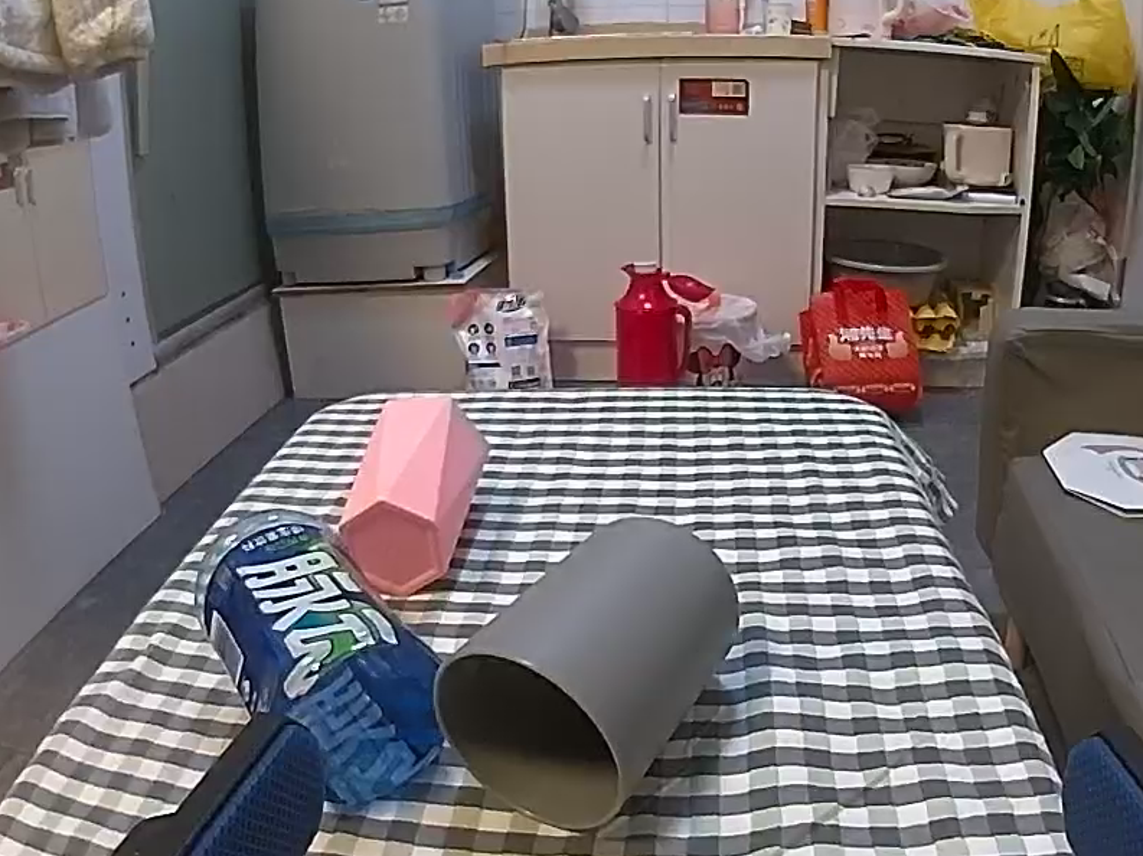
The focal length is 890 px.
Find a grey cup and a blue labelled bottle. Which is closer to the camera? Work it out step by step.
Grey cup: pixel (558, 751), depth ≈ 29.7 cm
Blue labelled bottle: pixel (310, 647), depth ≈ 25.4 cm
Comparison: 25.4 < 29.7
Answer: blue labelled bottle
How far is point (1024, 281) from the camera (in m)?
2.11
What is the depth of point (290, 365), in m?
2.01
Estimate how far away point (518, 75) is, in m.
1.79
